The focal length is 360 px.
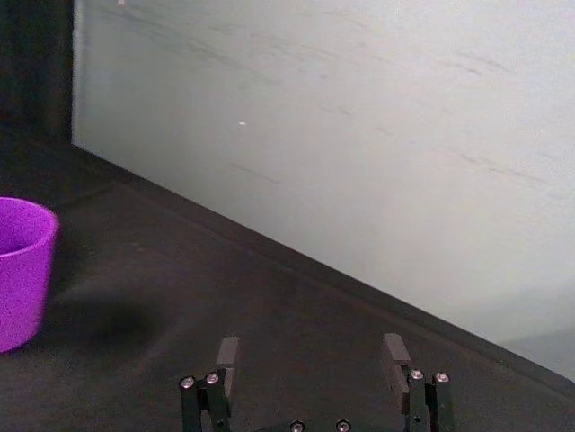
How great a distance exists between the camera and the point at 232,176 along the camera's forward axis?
774 mm

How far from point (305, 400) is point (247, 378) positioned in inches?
1.91

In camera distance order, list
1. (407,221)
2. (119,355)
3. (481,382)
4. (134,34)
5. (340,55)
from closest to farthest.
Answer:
(119,355), (481,382), (340,55), (407,221), (134,34)

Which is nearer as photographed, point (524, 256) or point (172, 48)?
point (524, 256)

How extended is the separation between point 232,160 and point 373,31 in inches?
14.43

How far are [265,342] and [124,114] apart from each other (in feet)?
2.298

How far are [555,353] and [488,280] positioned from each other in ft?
0.652

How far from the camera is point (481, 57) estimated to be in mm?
558

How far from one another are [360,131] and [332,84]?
100 millimetres

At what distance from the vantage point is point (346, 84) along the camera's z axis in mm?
635

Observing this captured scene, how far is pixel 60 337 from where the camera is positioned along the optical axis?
25.7 cm

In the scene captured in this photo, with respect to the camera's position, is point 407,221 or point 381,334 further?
point 407,221

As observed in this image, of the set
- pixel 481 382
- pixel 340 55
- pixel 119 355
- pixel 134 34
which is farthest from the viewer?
pixel 134 34

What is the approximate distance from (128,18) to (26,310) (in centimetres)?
70.9

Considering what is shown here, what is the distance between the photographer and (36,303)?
230 mm

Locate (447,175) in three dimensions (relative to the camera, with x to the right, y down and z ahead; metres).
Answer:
(0.290, -0.074, 0.634)

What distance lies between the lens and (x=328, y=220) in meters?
0.737

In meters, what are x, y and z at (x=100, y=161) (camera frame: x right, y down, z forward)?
(-0.252, -0.074, 0.476)

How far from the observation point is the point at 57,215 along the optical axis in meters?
0.362

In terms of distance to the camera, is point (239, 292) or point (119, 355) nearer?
point (119, 355)

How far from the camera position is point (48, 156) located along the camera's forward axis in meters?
0.452

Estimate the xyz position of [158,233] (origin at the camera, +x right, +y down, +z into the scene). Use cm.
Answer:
(-14.0, 1.9, 38.7)

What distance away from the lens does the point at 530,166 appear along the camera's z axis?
58.8 cm
